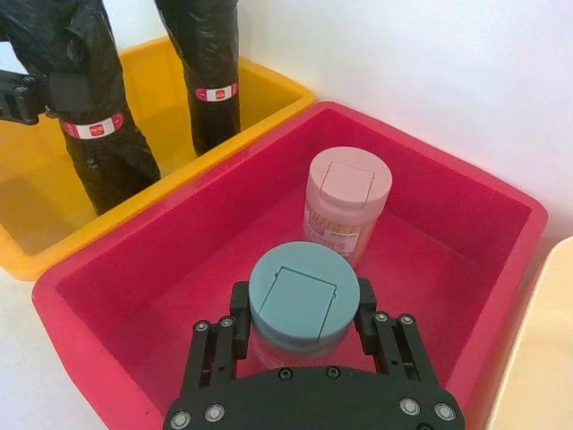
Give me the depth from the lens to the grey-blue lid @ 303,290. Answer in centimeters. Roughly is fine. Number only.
15
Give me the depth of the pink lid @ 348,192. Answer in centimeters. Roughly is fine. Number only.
20
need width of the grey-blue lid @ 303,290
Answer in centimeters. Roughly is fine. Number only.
5
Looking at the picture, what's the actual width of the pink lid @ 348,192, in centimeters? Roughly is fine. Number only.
5
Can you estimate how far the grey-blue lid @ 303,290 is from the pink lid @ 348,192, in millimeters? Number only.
72
